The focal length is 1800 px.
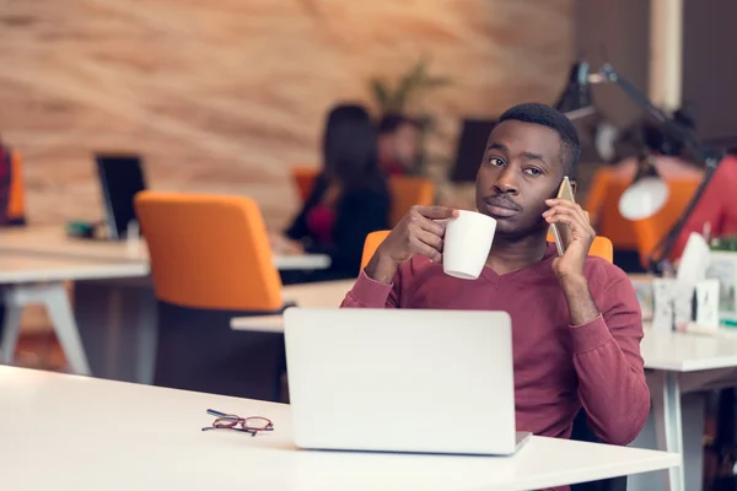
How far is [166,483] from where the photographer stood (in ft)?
6.80

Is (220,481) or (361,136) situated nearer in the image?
(220,481)

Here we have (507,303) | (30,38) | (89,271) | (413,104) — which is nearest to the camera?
(507,303)

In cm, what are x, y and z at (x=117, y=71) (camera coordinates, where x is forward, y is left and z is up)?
(1140, 159, 110)

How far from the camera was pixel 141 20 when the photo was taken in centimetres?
1149

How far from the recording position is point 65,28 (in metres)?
11.1

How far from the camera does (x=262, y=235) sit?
16.5ft

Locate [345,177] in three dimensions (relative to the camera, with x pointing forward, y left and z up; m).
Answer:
(7.05, 0.09, 0.27)

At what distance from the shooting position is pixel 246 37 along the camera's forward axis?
1212 cm

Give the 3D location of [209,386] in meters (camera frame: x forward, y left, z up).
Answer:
(5.27, 0.47, -0.41)

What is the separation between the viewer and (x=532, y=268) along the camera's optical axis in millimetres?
2979

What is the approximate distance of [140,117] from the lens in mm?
11525

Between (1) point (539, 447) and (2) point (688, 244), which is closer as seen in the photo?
(1) point (539, 447)

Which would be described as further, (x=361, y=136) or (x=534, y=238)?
(x=361, y=136)

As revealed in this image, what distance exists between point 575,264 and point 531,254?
9.9 inches

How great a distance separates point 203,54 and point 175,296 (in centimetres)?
669

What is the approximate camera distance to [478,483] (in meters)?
2.05

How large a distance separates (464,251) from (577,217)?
22cm

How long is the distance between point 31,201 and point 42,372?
811 cm

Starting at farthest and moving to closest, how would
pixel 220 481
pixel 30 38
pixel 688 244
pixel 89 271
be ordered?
1. pixel 30 38
2. pixel 89 271
3. pixel 688 244
4. pixel 220 481

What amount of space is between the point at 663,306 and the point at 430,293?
130 cm

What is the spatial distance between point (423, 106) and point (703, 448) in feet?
29.1

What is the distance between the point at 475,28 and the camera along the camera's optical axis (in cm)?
1359
